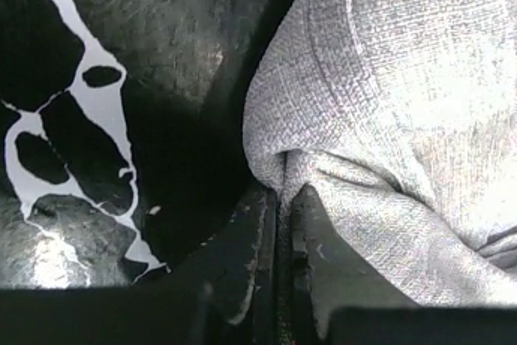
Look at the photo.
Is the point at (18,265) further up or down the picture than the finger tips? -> down
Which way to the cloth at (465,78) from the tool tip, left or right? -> right
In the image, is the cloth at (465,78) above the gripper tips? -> yes
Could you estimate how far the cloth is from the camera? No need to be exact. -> 6 inches
